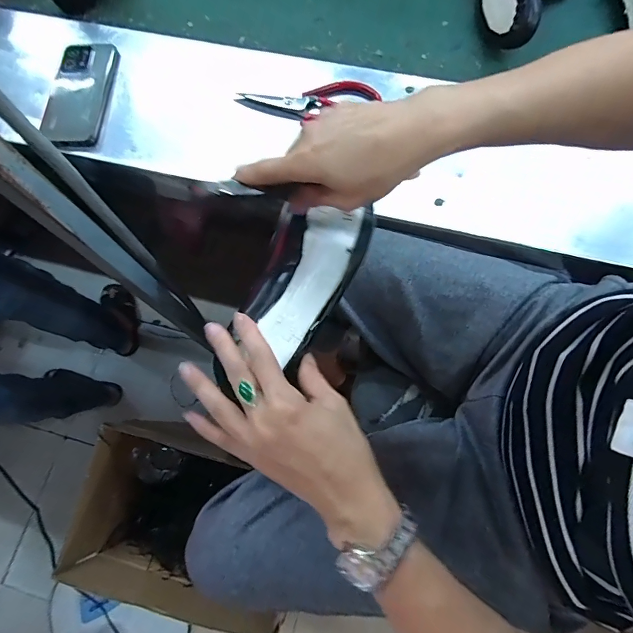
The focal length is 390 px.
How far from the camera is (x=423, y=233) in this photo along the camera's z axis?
1.594 feet

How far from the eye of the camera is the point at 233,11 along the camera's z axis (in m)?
0.633

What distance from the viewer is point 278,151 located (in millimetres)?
524

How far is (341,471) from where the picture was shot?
244mm

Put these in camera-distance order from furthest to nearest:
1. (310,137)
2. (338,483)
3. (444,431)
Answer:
(444,431) → (310,137) → (338,483)

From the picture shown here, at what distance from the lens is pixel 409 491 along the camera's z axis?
396mm

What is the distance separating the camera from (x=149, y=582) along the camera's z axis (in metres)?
0.789

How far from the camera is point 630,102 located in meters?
0.254

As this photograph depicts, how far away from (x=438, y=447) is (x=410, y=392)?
105 millimetres

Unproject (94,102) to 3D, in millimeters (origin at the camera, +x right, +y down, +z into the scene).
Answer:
(-319, -307, 557)

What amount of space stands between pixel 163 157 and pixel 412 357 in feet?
1.370

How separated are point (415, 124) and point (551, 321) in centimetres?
28.4

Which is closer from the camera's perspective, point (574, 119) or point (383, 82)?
point (574, 119)

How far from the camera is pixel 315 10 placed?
1.995 feet

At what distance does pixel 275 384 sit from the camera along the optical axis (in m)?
0.255

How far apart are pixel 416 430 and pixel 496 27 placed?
0.580 meters

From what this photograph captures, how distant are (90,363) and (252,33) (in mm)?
1061

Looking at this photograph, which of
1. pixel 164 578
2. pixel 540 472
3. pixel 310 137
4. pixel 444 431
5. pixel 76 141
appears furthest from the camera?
pixel 164 578

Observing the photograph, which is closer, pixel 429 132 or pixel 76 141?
pixel 429 132

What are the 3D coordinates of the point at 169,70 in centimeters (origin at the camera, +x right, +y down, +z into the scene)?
(-21.2, -35.5, 56.0)

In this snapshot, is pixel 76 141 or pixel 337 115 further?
pixel 76 141

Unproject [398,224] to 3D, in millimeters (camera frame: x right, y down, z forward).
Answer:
(102, -116, 485)

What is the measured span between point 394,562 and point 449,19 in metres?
0.736
